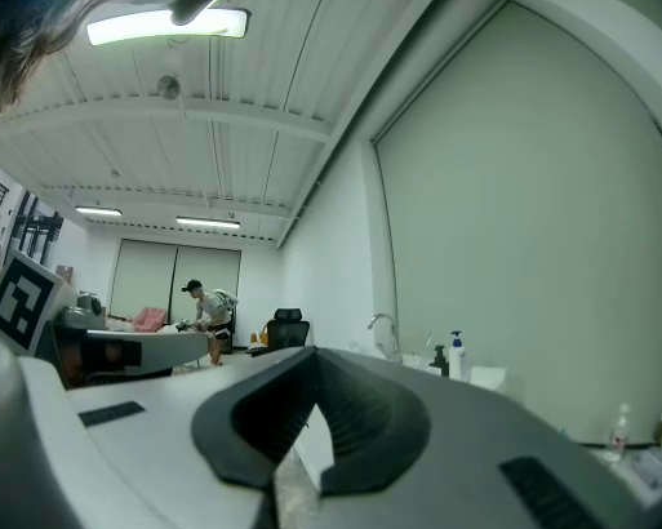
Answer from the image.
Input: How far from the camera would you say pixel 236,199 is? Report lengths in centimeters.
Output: It's about 304.0cm away.
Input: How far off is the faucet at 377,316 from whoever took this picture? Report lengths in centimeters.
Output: Its depth is about 93.0cm.
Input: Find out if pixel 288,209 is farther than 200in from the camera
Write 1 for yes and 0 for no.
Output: 0
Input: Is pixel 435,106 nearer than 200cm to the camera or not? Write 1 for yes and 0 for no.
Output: 1
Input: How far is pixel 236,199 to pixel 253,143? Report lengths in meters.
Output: Looks like 1.347m.
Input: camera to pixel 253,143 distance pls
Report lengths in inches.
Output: I'd say 76.3in.
